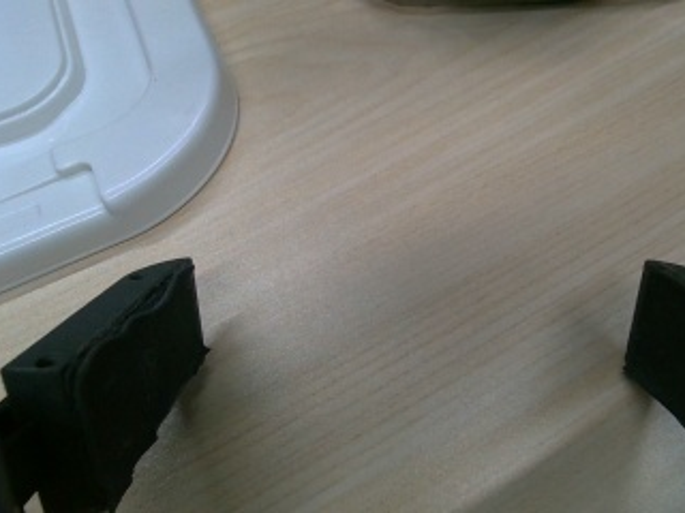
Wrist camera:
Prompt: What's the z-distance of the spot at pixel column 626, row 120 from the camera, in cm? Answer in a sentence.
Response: From the lens, the spot at pixel column 626, row 120 is about 12.4 centimeters away.

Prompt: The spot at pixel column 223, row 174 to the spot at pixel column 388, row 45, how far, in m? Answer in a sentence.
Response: From the spot at pixel column 223, row 174 to the spot at pixel column 388, row 45 it is 0.065 meters.

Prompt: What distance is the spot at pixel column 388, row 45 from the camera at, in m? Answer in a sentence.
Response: The estimated depth of the spot at pixel column 388, row 45 from the camera is 0.141 meters.

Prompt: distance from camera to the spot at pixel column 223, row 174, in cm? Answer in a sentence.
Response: From the viewpoint of this photo, the spot at pixel column 223, row 174 is 12.3 centimeters away.

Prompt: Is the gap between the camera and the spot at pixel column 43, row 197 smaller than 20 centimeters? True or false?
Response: true

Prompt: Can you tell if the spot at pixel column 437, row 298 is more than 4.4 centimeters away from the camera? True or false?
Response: true

